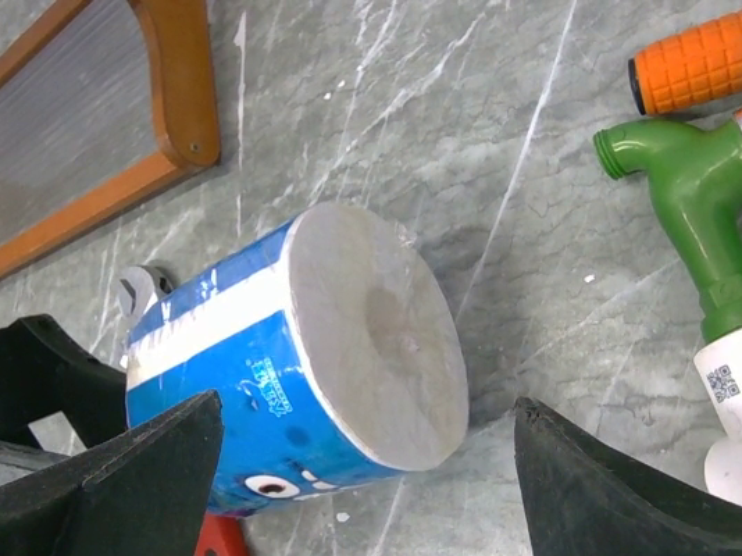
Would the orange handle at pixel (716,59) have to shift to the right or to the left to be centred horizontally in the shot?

Left

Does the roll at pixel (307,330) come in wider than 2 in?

Yes

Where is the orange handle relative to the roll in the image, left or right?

Right

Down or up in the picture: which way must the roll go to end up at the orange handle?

Up

